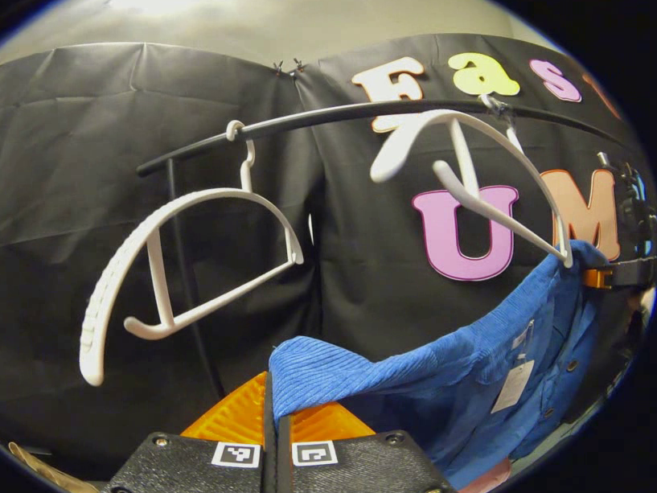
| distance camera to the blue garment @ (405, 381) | 11.8 cm |
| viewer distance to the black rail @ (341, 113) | 20.8 cm |
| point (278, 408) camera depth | 8.6 cm |
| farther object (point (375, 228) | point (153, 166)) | point (375, 228) |
